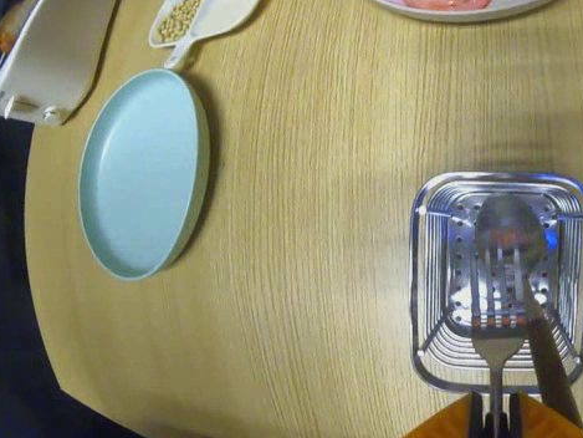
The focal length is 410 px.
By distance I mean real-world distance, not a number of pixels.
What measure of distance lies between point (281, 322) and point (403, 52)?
0.799 feet

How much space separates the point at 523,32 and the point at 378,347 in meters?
0.272

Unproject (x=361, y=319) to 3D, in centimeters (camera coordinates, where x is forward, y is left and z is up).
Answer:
(28.0, -4.6, -8.1)

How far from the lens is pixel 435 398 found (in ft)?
0.835

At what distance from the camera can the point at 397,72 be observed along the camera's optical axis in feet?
0.861

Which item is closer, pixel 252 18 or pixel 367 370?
pixel 367 370

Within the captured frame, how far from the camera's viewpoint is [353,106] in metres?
0.280

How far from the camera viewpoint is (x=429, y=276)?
9.57 inches

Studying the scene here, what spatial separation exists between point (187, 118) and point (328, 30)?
0.473 feet

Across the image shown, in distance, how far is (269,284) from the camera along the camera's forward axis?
12.47 inches

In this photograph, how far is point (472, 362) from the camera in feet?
0.770

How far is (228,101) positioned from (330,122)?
10.8 centimetres

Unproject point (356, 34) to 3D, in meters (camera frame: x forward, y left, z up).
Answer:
(0.280, -0.034, 0.158)

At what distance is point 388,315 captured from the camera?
10.59 inches

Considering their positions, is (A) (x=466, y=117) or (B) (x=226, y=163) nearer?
(A) (x=466, y=117)

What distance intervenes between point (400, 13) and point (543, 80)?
0.382 ft

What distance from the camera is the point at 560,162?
207 mm

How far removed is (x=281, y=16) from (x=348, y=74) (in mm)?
105

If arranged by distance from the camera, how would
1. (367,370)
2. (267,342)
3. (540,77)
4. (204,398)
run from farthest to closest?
(204,398)
(267,342)
(367,370)
(540,77)

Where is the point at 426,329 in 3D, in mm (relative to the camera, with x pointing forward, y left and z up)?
(250, -85, -84)

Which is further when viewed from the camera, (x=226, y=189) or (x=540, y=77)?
(x=226, y=189)

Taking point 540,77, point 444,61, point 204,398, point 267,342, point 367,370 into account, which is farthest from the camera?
point 204,398

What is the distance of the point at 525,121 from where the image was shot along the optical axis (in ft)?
0.714
